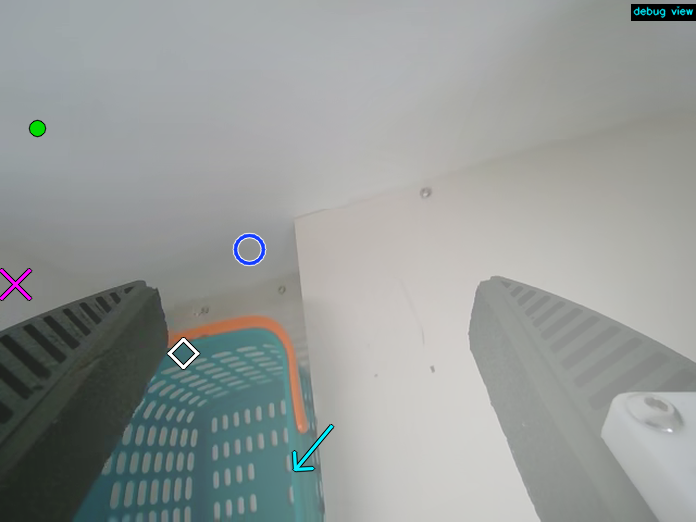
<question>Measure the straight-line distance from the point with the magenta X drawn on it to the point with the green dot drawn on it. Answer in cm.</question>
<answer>22.6 centimeters.</answer>
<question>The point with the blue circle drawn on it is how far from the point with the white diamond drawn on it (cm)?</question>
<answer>17.5 centimeters.</answer>
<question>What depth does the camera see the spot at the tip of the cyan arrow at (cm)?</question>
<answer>36.6 centimeters.</answer>
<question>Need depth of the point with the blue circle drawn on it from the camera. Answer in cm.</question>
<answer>60.7 centimeters.</answer>
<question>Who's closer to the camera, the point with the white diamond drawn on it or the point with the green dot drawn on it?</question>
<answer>The point with the green dot drawn on it.</answer>
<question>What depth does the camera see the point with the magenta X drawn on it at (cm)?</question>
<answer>50.6 centimeters.</answer>
